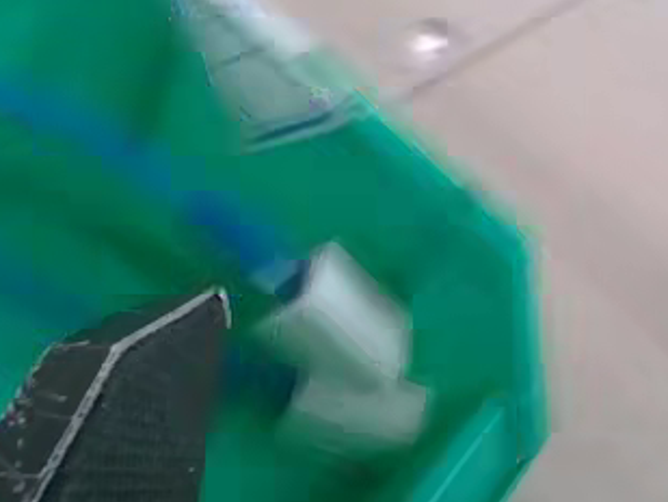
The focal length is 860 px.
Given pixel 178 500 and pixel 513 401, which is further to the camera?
pixel 513 401

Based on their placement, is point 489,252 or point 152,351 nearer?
point 152,351

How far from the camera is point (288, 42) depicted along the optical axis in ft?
0.709

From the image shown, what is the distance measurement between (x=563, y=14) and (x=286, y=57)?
28.9 centimetres

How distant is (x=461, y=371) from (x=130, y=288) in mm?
89

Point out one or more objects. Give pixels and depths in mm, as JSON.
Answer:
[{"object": "bin", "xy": [448, 457], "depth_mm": 200}, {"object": "coupler", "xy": [336, 316], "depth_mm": 213}]

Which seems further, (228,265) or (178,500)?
(228,265)

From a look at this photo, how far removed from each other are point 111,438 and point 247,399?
6.40 inches

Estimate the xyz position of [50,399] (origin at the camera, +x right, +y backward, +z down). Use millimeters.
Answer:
(-22, -72, 12)

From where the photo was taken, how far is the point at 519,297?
0.200m

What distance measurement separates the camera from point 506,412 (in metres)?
0.211

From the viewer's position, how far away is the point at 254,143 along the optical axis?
0.226m

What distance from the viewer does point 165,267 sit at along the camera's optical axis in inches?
9.29

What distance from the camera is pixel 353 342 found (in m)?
0.215

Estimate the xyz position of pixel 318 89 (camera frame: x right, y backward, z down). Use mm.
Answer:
(-3, -212, -39)

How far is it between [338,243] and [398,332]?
1.10 inches

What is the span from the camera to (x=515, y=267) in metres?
0.197

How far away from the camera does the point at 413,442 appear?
218mm
